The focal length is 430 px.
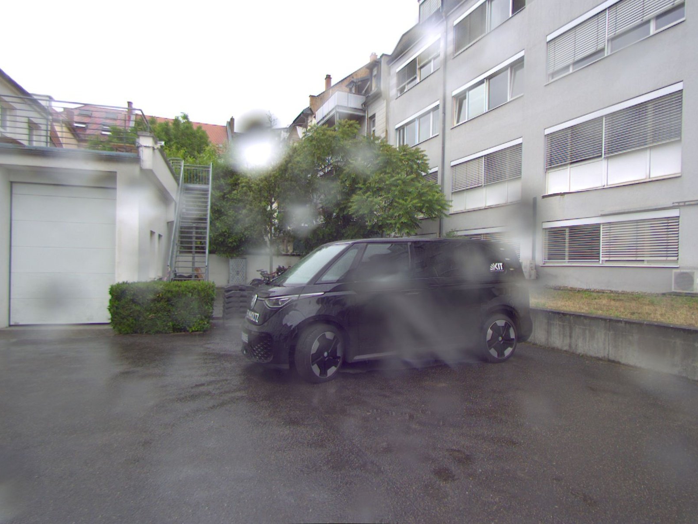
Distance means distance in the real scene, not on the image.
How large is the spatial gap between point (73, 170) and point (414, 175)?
12.8 meters

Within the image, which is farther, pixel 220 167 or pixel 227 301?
pixel 220 167

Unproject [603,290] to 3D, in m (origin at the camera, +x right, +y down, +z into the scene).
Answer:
(6.81, 0.72, 11.56)

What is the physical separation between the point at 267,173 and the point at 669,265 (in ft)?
44.7

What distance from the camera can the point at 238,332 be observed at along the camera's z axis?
6.20 m

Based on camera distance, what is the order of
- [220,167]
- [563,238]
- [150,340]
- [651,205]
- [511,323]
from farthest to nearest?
[220,167], [563,238], [651,205], [150,340], [511,323]

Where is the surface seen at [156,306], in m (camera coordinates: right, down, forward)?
(-3.97, 0.87, 8.79)

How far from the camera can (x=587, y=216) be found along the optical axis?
43.3ft

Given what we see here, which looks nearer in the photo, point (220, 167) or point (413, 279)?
point (413, 279)

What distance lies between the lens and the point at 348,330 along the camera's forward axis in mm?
5775

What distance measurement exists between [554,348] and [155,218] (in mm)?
11848

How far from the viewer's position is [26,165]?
10131 millimetres

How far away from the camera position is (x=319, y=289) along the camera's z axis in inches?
223

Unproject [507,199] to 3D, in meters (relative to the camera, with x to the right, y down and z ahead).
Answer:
(6.02, -2.27, 16.42)

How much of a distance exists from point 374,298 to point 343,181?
513 inches

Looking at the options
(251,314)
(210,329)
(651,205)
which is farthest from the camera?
(651,205)

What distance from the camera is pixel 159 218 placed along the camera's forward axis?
14.9 m

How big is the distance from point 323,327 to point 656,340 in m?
4.73

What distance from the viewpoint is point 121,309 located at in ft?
28.1

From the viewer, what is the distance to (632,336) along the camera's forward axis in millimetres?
6462

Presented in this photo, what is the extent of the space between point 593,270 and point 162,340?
1202 centimetres

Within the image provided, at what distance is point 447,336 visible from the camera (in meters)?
6.36

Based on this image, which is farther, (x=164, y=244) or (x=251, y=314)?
(x=164, y=244)
